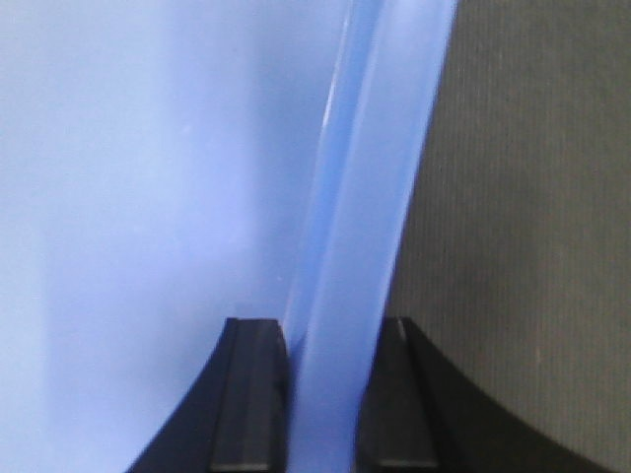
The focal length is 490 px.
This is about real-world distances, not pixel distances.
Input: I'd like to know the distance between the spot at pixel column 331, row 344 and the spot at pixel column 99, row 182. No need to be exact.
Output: 3 inches
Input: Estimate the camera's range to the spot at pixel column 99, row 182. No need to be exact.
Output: 6 inches
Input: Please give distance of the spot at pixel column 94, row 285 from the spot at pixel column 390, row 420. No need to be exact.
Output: 4 inches
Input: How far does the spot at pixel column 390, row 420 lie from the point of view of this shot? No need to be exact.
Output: 3 inches
